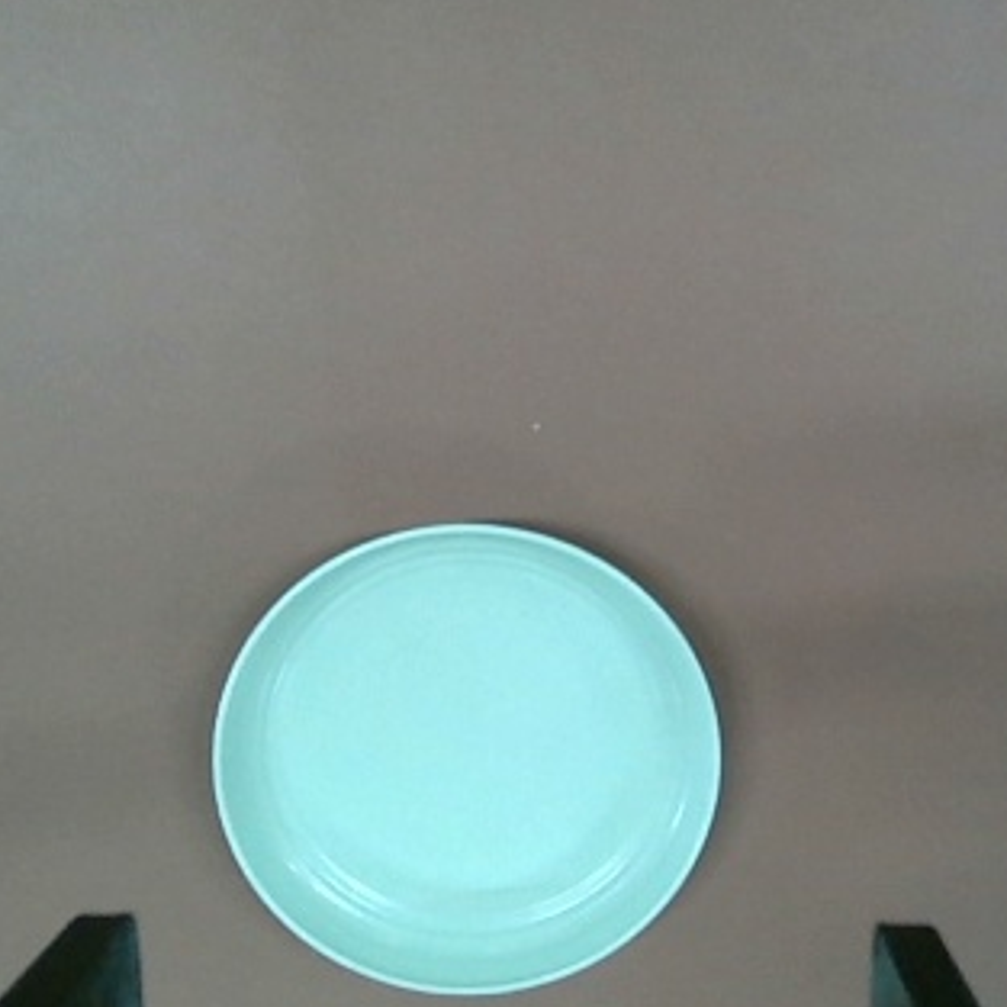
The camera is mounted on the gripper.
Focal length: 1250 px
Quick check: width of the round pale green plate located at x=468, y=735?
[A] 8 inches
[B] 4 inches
A
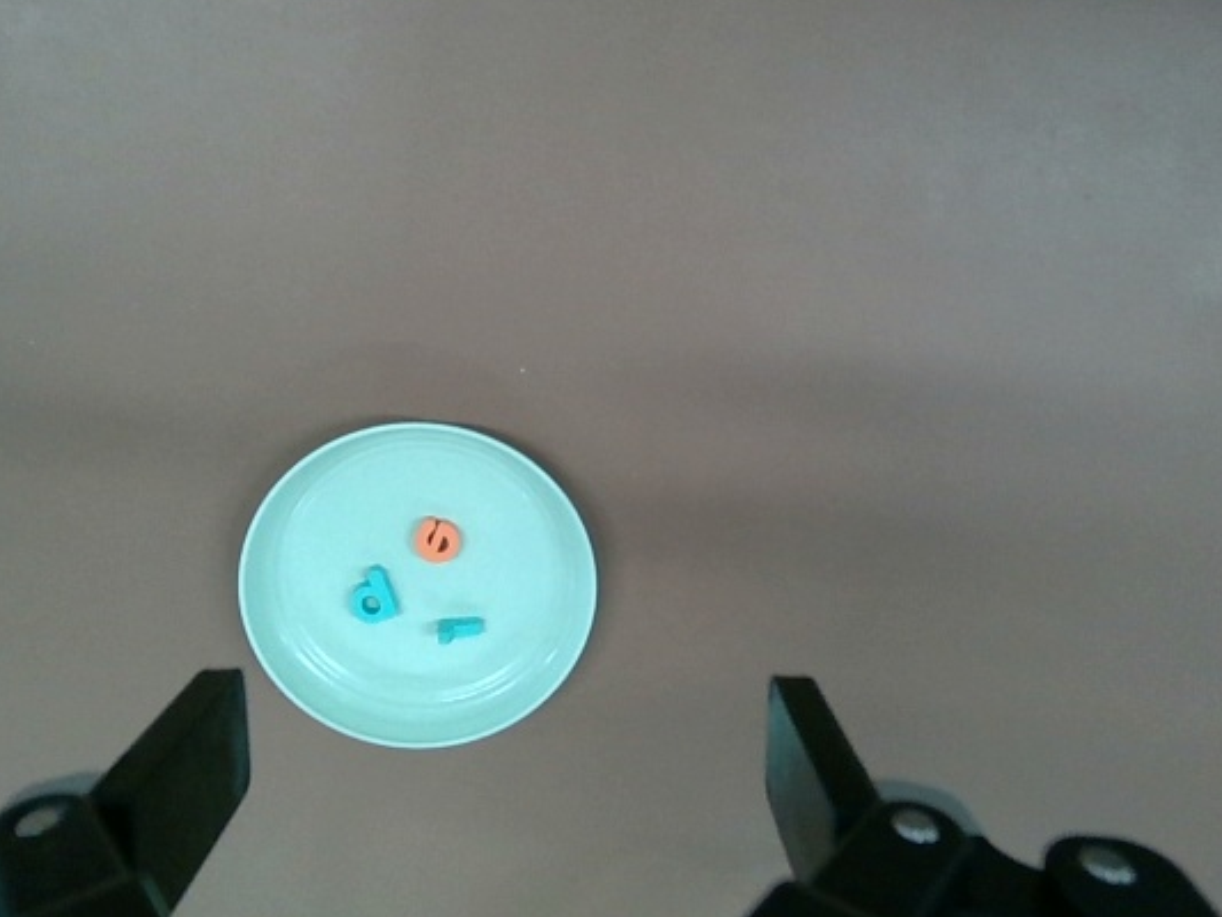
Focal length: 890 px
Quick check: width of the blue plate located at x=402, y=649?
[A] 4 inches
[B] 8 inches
B
